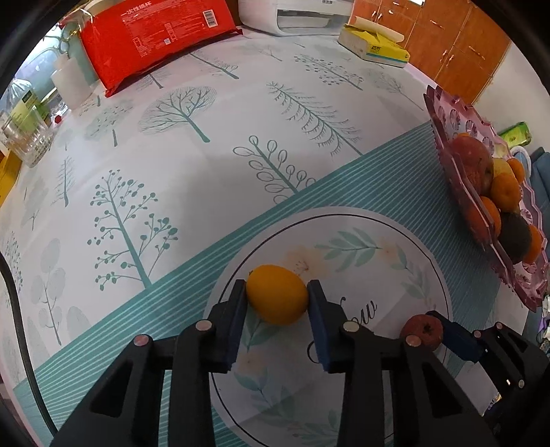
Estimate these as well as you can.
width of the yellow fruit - 3.0 centimeters
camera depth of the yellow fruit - 10.3 centimeters
